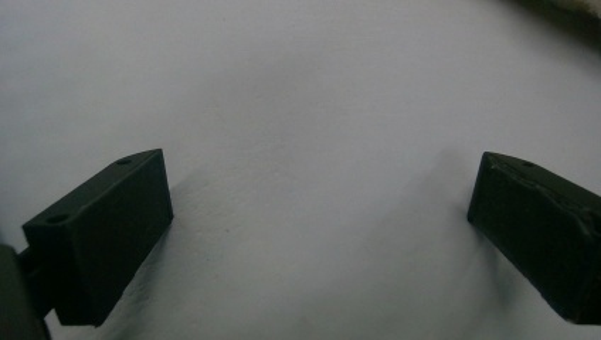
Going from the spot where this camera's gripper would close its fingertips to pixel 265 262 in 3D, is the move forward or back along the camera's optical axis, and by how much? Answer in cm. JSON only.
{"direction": "back", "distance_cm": 2.0}

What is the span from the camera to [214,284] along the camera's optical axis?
0.088 meters

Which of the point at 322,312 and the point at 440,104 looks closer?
the point at 322,312

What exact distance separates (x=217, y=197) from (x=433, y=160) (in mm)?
74

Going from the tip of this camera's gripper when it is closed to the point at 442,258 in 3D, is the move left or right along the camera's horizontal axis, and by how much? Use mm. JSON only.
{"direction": "right", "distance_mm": 33}

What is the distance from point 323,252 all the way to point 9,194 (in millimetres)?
102

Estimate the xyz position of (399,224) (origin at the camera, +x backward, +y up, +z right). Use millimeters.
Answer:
(-97, -17, 31)

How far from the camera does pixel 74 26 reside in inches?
5.08

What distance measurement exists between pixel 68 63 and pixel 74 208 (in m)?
0.096

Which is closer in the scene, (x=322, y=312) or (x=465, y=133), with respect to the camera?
(x=322, y=312)

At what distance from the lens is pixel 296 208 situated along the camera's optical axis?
0.098 metres

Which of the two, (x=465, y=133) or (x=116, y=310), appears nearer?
(x=116, y=310)

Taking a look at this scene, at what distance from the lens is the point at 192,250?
92mm

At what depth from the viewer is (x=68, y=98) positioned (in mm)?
114

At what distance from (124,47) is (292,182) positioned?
0.091 meters

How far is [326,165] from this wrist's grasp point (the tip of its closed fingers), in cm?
0.7

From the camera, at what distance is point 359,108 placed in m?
0.116

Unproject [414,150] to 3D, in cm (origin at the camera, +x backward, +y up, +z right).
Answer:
(-10.9, 0.7, 4.0)

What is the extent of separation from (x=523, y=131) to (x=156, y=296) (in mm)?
136

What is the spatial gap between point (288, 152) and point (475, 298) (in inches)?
2.85

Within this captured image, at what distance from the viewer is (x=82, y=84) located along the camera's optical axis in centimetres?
11.7

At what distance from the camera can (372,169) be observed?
105 millimetres

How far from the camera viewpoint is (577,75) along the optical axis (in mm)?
125

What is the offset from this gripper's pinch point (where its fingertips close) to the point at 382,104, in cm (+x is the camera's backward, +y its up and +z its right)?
(-0.5, 2.7, 2.1)

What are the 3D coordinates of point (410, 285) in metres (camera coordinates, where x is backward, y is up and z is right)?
(-0.090, -0.034, 0.032)
